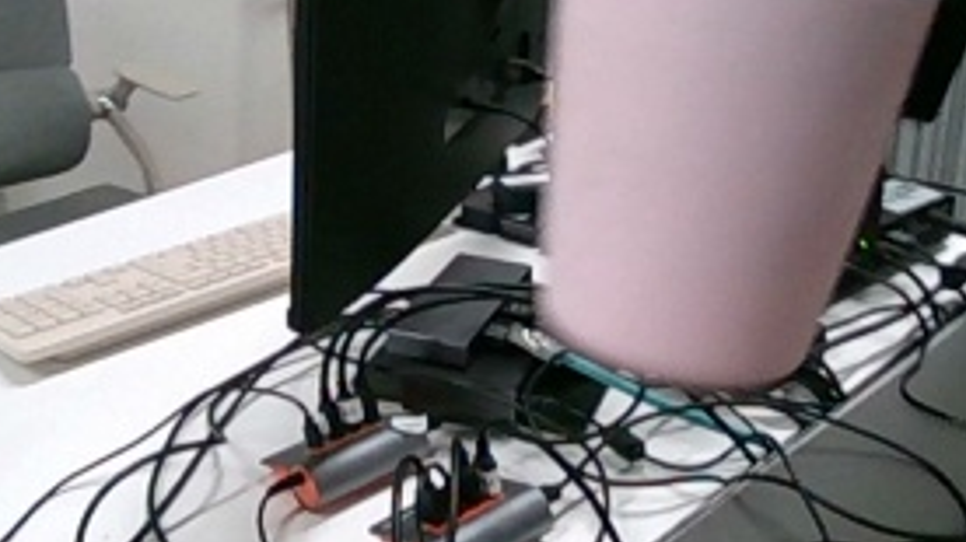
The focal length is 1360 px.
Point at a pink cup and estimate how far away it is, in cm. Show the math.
Position in the image: (733, 78)
Endpoints: (553, 141), (870, 194)
Apparent size = sqrt((870 - 553)**2 + (194 - 141)**2) = 321 px
Physical size ~ 6.2 cm
Depth = focal length * physical size / apparent size = 1360 * 6.2 / 321 = 26.3 cm
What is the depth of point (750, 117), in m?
0.246
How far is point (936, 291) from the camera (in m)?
1.123
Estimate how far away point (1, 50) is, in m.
2.161
